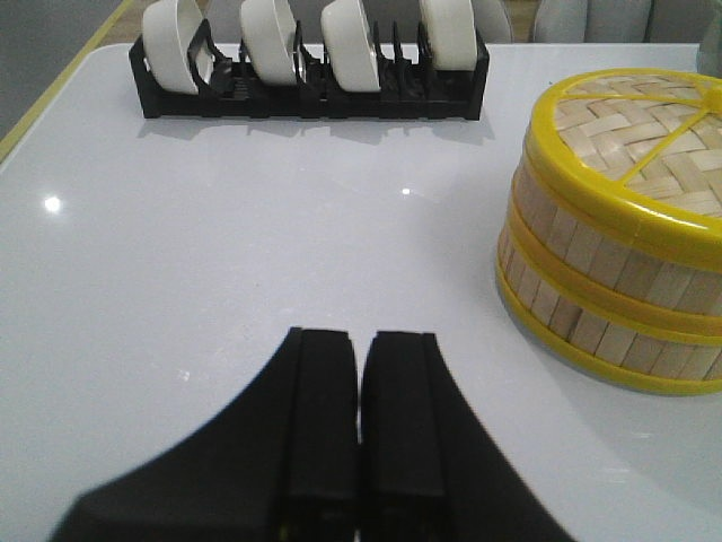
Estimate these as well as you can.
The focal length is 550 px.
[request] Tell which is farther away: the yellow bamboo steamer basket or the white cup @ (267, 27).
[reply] the white cup
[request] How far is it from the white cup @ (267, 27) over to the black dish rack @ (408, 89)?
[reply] 181 mm
